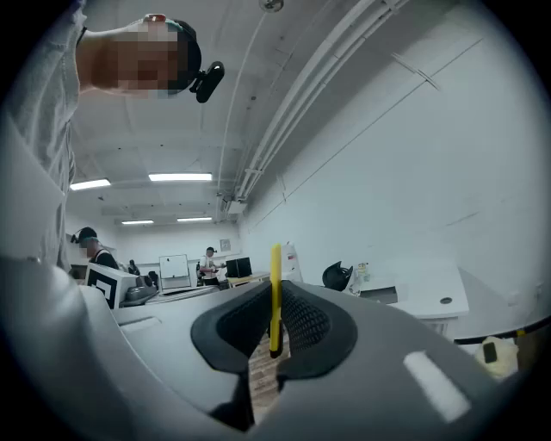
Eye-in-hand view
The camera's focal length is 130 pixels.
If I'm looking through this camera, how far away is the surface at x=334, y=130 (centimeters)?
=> It's roughly 139.9 cm from the lens.
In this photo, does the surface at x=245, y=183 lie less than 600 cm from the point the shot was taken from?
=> yes
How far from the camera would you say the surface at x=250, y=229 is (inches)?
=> I'd estimate 177.1 in.
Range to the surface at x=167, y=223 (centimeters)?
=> It's roughly 446.9 cm from the lens.
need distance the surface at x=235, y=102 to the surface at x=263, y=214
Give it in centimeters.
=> They're about 261.1 cm apart.
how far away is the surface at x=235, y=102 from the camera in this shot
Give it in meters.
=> That's 1.869 m.
